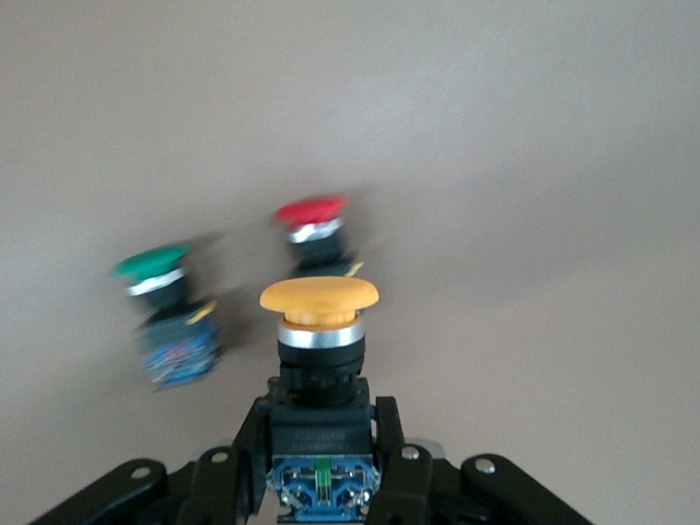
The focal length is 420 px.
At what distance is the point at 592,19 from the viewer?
0.244 m

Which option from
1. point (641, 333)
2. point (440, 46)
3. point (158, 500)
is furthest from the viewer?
point (641, 333)

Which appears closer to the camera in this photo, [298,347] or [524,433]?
[298,347]

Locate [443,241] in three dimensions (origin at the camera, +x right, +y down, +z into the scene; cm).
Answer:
(5.8, -1.5, 27.1)

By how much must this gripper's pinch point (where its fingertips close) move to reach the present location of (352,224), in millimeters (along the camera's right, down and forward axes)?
(11, -85, 104)

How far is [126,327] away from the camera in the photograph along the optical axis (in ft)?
0.912

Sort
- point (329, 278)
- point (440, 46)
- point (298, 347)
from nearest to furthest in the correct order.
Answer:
point (298, 347), point (329, 278), point (440, 46)

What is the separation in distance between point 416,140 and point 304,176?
71 mm

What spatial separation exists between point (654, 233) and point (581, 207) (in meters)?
0.054

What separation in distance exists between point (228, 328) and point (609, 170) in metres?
0.265

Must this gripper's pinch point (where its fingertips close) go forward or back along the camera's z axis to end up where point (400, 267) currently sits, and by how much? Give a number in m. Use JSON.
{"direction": "forward", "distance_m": 0.110}

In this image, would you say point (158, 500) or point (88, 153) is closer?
point (158, 500)

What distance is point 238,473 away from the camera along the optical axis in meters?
0.111

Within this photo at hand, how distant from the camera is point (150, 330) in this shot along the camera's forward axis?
0.248m

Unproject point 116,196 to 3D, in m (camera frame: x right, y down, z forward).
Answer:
(-0.146, -0.042, 0.259)

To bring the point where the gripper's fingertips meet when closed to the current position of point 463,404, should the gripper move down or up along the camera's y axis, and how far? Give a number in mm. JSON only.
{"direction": "down", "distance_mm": 39}

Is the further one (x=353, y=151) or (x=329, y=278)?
(x=353, y=151)

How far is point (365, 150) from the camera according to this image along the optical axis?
258mm

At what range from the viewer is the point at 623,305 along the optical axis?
28.4cm

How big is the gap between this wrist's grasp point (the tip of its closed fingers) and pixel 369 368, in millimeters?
127

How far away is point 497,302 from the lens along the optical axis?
281 millimetres

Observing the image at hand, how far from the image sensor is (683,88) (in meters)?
0.254

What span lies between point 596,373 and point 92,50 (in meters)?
0.381

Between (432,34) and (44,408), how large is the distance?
13.83 inches

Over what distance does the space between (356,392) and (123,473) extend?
0.241ft

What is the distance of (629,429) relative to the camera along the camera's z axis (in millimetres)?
305

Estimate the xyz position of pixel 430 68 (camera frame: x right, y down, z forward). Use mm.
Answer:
(46, -115, 248)
